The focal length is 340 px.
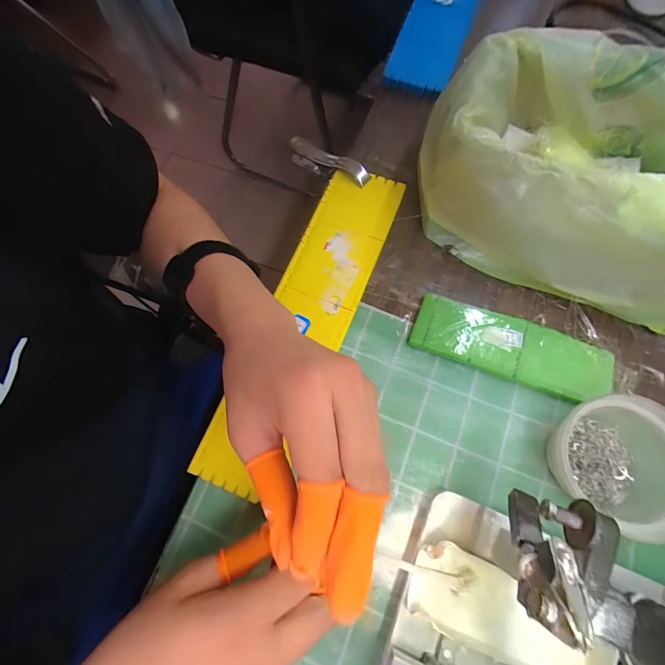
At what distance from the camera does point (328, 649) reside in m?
0.259

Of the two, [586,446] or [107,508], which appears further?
[107,508]

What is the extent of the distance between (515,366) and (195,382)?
337 mm

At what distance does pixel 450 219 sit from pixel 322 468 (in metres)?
0.287

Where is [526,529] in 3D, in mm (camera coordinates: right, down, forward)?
(114, 116, 200)

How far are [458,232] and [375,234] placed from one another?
8.4 cm

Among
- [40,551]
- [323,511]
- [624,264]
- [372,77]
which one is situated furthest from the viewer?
[372,77]

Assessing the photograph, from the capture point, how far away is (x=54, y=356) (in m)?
0.357

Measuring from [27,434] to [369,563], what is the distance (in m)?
0.398

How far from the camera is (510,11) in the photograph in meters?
0.558

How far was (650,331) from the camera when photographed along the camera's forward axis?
33.0 centimetres

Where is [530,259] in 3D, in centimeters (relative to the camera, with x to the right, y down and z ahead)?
(19.0, -7.0, 32.6)

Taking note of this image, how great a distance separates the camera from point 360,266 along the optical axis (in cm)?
34.8

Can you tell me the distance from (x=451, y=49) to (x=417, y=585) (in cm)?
79.0

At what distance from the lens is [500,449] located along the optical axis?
30.3 cm

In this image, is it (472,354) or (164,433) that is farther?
(164,433)

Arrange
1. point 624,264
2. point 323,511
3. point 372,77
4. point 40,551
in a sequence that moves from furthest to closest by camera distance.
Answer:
point 372,77 > point 40,551 > point 624,264 > point 323,511

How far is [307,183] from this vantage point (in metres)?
1.156

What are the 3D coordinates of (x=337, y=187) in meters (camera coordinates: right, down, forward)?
(0.006, -0.162, 0.382)

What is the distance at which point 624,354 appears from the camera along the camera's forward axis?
12.89 inches

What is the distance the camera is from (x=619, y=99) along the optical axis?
0.302 meters

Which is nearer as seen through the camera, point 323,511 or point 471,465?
point 323,511

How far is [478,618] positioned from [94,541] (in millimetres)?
375
